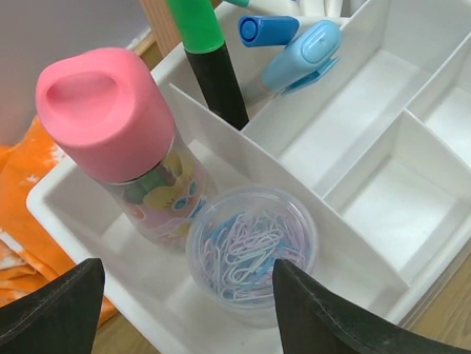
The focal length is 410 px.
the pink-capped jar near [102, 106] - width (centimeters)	3.9
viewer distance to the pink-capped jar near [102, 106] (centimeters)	13.5
